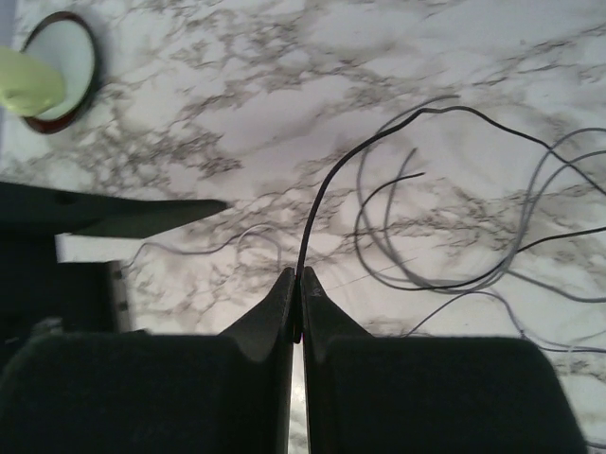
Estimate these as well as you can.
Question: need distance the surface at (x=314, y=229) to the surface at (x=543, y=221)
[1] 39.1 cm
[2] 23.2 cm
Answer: [2]

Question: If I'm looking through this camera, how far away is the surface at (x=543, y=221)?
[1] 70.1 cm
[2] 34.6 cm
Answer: [2]

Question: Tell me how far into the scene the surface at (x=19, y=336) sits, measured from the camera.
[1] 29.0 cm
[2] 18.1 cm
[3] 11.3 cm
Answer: [2]

